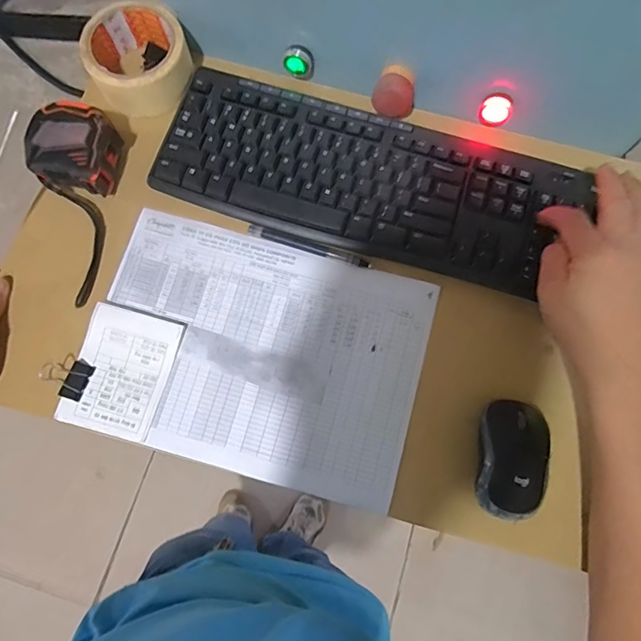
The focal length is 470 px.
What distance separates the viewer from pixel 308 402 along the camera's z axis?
1.355ft

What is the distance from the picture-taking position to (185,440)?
1.329ft

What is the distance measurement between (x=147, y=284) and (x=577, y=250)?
37.1 centimetres

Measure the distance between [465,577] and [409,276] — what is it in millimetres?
1213

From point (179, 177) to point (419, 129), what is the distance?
23.6 centimetres

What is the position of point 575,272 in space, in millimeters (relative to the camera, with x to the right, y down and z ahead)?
(200, -38, 367)

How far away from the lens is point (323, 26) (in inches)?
17.26

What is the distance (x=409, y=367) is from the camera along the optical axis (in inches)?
16.61

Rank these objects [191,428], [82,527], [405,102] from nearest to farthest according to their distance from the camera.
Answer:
[191,428]
[405,102]
[82,527]

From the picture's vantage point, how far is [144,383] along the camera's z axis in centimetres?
41.4

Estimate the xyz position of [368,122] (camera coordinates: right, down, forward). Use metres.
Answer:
(0.047, -0.193, 0.457)

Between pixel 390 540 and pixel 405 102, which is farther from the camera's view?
pixel 390 540

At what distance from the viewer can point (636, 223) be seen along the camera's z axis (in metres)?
0.369

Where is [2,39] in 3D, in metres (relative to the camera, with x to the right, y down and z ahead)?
(-1.209, -1.068, 1.775)

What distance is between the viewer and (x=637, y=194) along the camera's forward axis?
38.6 cm

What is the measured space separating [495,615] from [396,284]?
1.240m

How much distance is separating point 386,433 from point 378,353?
70 mm

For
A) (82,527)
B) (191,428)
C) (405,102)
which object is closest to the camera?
(191,428)

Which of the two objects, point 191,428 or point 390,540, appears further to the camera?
point 390,540

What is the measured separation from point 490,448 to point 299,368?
0.174m

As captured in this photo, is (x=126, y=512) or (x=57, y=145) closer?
(x=57, y=145)

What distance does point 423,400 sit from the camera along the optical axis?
1.363 ft

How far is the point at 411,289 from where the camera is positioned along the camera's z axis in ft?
1.430
